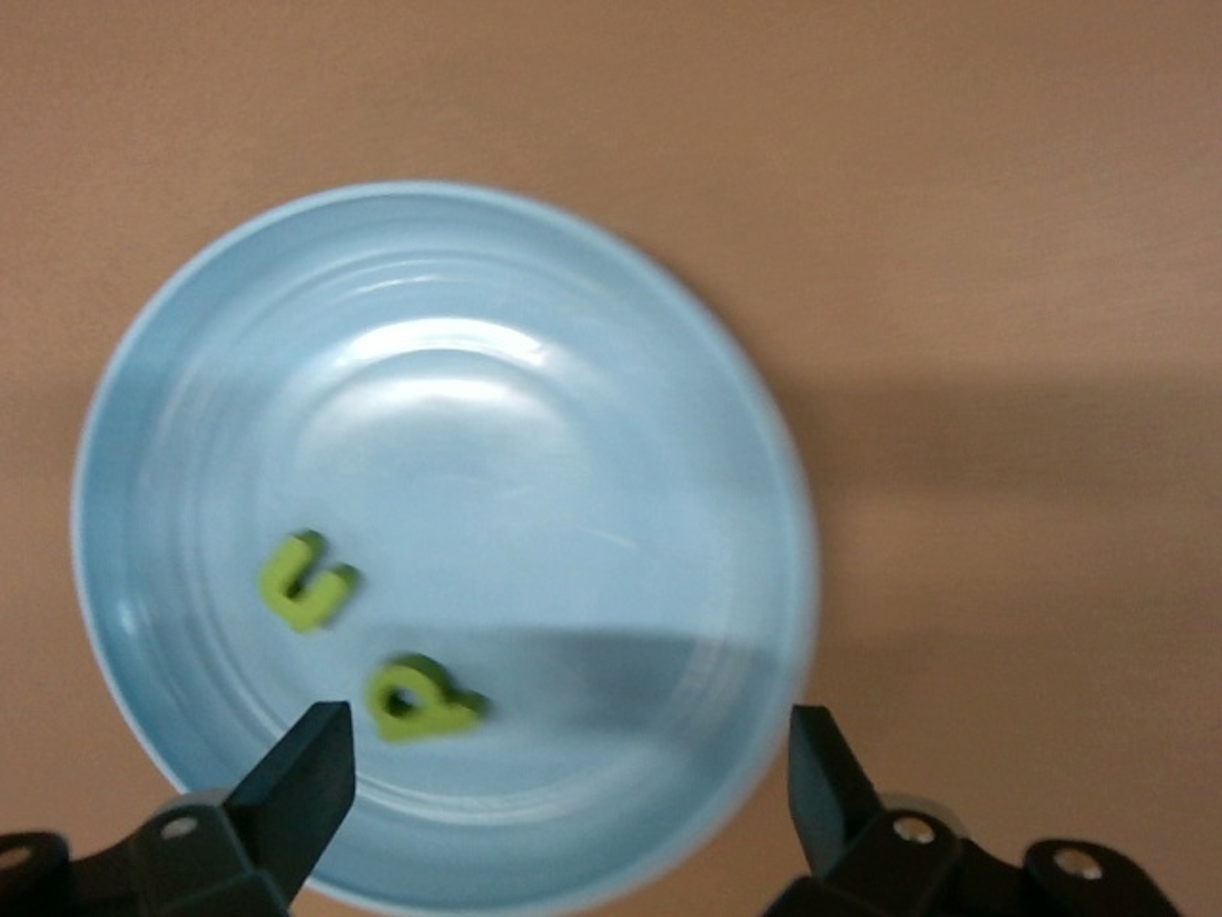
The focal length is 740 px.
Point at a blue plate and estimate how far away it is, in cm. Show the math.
Position in the image: (440, 377)
Edges: (75, 549), (812, 549)
Size in the image = 812 − 75 = 737 px
Physical size ≈ 19.8 cm
Depth = focal length × physical size ÷ size in the image = 740 × 19.8 ÷ 737 = 19.9 cm
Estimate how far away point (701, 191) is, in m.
0.195
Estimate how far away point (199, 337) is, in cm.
20.0
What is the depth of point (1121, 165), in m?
0.182
